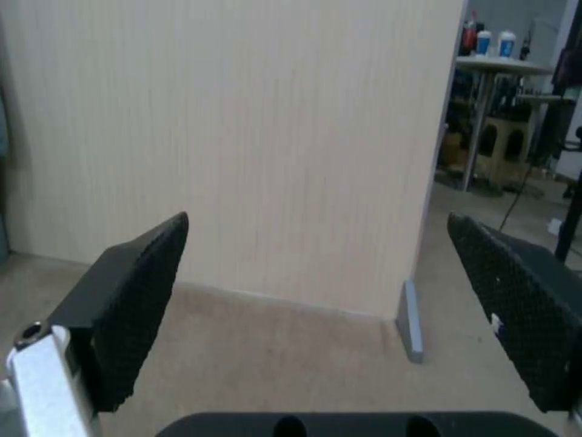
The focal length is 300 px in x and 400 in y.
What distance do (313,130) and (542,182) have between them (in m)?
3.449

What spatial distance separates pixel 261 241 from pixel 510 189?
2.752 meters

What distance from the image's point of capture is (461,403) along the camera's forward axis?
658 millimetres

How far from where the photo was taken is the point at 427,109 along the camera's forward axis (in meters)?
0.683

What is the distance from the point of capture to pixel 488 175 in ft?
8.781

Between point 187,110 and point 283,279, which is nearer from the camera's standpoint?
point 187,110

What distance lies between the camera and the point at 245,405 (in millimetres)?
605

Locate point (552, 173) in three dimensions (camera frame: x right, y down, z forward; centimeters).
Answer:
(274.1, -34.8, 306.2)

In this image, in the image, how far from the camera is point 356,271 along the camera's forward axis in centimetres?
83.4

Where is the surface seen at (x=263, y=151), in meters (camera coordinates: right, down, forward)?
(-0.072, -0.127, 0.754)

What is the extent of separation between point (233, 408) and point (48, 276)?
65.0 cm

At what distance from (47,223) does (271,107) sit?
752mm

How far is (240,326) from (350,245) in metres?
0.337

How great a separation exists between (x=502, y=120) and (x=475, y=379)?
254.4 cm

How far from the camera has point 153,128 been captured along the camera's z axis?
0.764m

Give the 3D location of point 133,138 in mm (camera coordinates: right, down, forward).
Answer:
(-419, -159, 778)

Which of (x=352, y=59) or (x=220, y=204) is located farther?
(x=220, y=204)

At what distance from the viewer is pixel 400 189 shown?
0.747 m

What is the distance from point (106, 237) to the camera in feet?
2.907

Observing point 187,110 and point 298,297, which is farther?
point 298,297

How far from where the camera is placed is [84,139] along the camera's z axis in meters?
0.794
